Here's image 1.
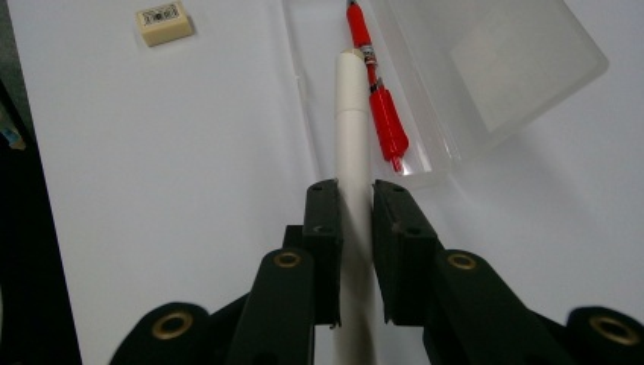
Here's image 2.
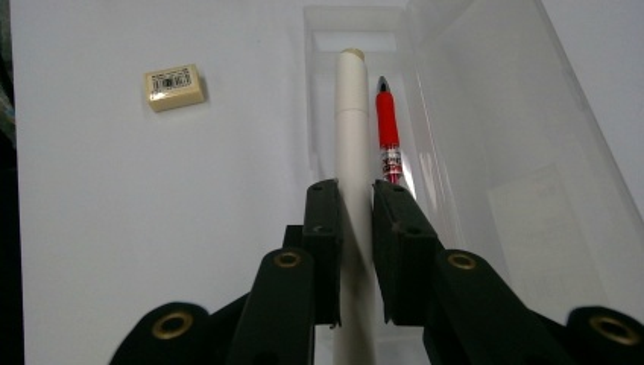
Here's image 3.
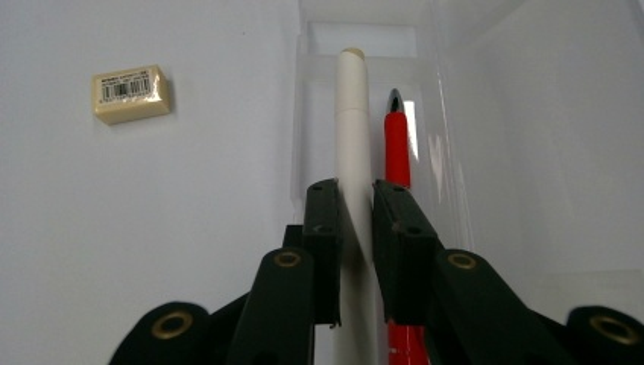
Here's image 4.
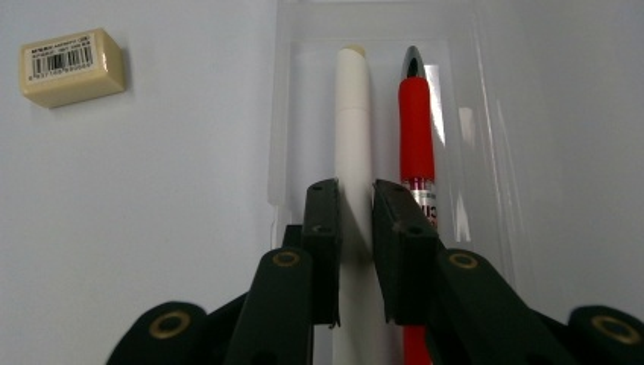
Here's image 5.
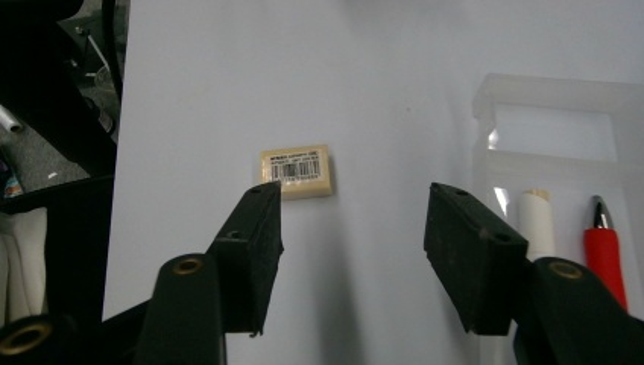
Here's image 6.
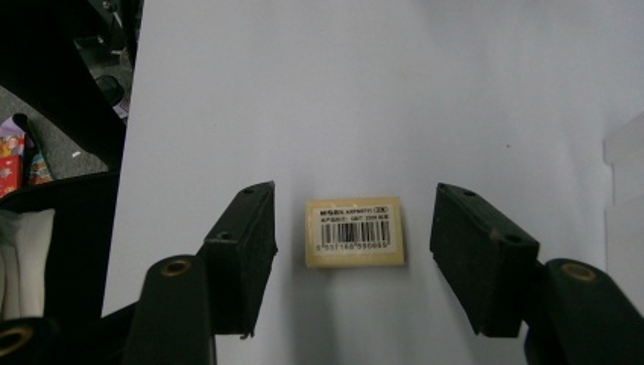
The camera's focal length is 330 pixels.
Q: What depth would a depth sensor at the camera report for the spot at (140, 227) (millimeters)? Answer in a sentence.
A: The image puts the spot at (140, 227) at a depth of 133 millimeters.
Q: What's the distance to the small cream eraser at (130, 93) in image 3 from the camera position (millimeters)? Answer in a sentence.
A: Measured from the camera, the small cream eraser at (130, 93) in image 3 is 161 millimeters away.
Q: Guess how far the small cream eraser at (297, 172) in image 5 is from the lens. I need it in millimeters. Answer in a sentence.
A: The small cream eraser at (297, 172) in image 5 sits 154 millimeters from the camera.
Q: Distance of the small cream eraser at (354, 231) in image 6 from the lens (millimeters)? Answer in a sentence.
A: The range from the camera to the small cream eraser at (354, 231) in image 6 is 111 millimeters.
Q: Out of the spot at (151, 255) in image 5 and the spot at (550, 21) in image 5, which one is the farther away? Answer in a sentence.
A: Of the spot at (151, 255) in image 5 and the spot at (550, 21) in image 5, the more remote from the camera is the spot at (550, 21) in image 5.
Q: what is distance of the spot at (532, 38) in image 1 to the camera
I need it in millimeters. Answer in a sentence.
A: The estimated depth of the spot at (532, 38) in image 1 from the camera is 139 millimeters.
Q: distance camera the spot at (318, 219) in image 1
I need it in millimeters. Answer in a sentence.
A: The distance between the lens and the spot at (318, 219) in image 1 is 78 millimeters.
